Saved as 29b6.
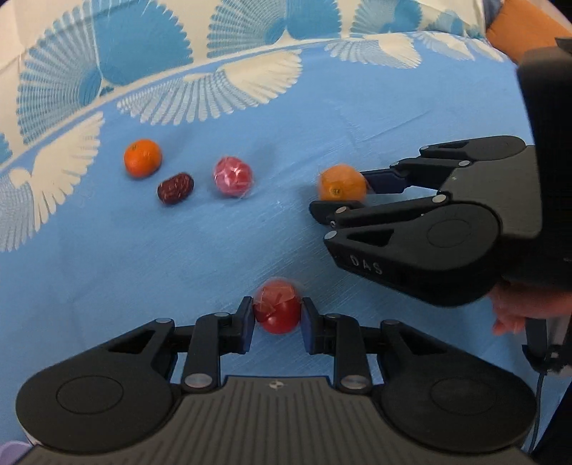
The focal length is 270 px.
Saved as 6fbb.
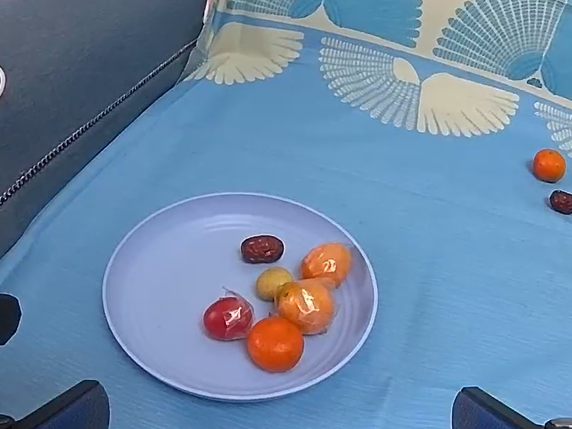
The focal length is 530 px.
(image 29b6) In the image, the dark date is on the left.
